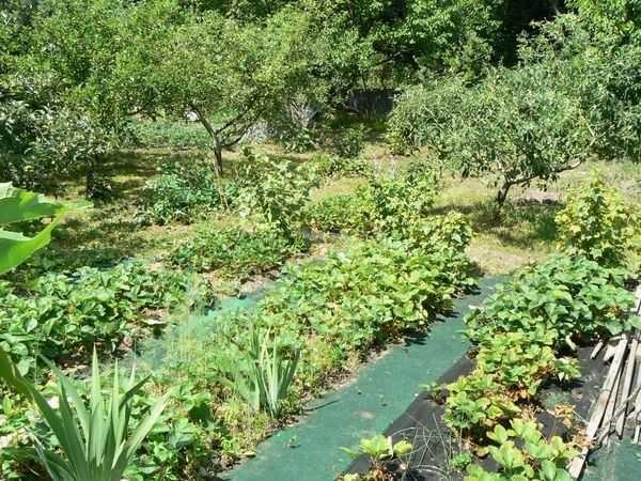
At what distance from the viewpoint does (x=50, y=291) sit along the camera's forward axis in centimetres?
668

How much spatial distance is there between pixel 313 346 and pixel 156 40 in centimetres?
793

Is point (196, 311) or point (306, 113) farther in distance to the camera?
point (306, 113)

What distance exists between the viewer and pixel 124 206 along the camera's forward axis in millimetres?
12164

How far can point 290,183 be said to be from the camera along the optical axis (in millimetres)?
10086

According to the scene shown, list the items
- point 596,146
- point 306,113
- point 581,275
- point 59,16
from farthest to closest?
point 306,113 > point 596,146 > point 59,16 > point 581,275

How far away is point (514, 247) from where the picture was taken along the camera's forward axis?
10.0 m

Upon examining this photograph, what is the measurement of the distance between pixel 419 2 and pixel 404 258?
14.3 metres

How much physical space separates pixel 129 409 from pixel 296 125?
47.6ft

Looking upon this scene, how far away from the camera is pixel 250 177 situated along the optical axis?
33.4 feet

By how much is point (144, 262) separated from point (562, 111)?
249 inches

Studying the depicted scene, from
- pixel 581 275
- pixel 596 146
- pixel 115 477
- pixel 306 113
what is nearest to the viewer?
pixel 115 477

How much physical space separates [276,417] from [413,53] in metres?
18.8

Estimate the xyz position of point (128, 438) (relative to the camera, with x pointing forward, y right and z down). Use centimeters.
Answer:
(407, -118, 122)

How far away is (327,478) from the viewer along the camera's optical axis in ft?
15.8

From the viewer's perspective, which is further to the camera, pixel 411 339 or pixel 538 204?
pixel 538 204

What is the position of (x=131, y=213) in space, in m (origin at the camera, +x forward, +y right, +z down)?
(11.81, -3.37, -0.49)

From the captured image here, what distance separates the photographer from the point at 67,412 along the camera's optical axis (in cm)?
358

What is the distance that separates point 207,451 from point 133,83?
7566 mm

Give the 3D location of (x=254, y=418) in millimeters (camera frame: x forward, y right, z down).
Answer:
(5332, -531, 1437)

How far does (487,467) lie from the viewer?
185 inches

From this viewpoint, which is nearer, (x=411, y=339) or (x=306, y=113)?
(x=411, y=339)

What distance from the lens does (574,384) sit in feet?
19.1
